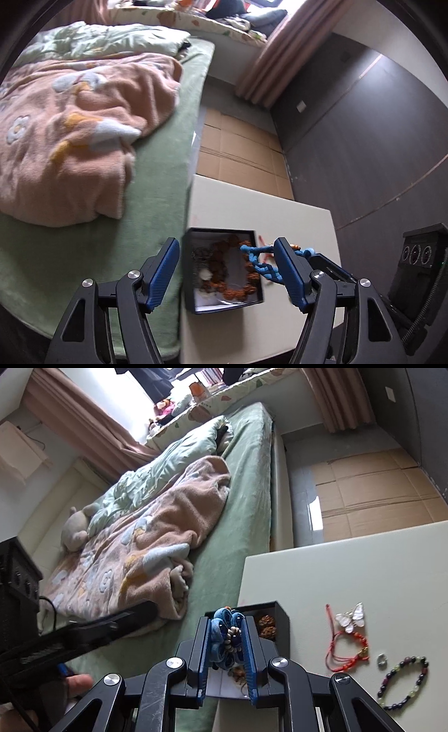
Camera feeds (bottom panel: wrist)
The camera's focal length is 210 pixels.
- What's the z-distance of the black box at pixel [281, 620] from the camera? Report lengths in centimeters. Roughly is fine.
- It's about 22 cm away.
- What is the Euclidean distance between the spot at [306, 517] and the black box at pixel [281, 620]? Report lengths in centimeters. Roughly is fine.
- It's about 85 cm.
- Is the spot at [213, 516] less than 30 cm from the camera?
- no
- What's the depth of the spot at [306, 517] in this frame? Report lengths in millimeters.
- Approximately 960 mm.
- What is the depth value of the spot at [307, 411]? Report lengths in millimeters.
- It's roughly 1256 mm from the lens.
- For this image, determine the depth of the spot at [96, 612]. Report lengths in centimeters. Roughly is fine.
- It's 48 cm away.
